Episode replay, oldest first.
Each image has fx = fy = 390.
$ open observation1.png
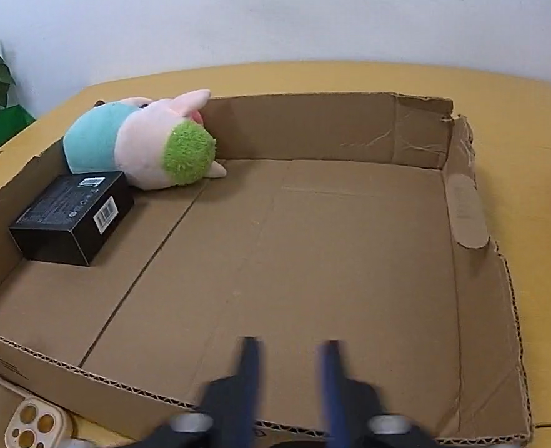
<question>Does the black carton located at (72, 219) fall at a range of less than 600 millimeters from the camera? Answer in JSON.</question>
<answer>{"estimate": true}</answer>
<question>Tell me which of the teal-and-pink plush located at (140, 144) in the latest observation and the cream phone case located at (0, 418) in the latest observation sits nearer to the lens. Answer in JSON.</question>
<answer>{"estimate": "cream phone case"}</answer>
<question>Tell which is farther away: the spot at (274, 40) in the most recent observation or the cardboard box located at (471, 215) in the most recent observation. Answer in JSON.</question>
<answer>{"estimate": "spot at (274, 40) in the most recent observation"}</answer>
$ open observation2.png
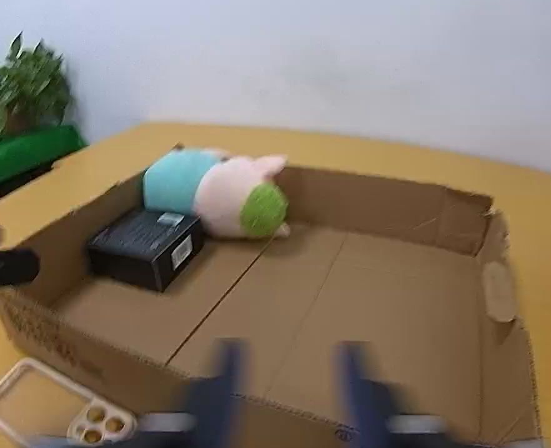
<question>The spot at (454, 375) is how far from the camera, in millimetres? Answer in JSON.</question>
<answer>{"estimate_mm": 282}</answer>
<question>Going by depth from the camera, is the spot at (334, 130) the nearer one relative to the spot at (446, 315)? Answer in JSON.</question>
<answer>{"estimate": false}</answer>
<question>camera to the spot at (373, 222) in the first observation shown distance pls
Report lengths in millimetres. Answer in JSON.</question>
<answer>{"estimate_mm": 336}</answer>
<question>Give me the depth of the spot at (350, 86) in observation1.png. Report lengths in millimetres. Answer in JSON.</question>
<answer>{"estimate_mm": 667}</answer>
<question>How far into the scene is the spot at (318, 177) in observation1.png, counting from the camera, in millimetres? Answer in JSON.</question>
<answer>{"estimate_mm": 404}</answer>
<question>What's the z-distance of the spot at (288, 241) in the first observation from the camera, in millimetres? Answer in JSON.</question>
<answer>{"estimate_mm": 330}</answer>
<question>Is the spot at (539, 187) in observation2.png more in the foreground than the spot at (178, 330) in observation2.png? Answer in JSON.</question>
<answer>{"estimate": false}</answer>
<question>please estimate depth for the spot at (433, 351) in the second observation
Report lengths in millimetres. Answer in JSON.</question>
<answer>{"estimate_mm": 307}</answer>
